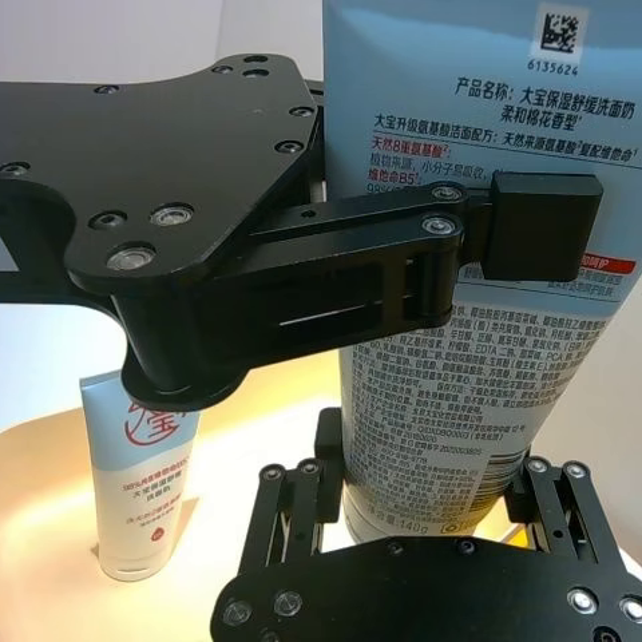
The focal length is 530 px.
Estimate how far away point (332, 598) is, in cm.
11.0
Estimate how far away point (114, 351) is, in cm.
56.6
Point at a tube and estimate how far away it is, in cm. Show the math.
Position in the image: (139, 447)
Edges: (94, 479), (186, 469)
Span in the image = √((186 − 94)² + (479 − 469)²) = 93 px
Actual span ≈ 5.3 cm
Distance = focal length × actual span / span in the image = 530 × 5.3 / 93 = 30.2 cm
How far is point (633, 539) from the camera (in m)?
0.382
